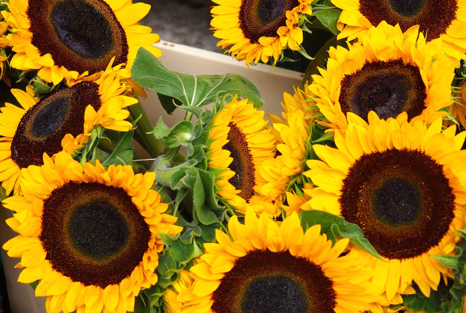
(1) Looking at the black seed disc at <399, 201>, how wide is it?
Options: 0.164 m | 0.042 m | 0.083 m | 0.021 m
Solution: 0.083 m
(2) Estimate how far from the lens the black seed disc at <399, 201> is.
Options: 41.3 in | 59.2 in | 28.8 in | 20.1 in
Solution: 20.1 in
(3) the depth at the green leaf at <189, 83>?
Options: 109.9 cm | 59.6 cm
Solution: 59.6 cm
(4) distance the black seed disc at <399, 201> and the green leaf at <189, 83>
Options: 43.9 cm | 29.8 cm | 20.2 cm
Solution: 20.2 cm
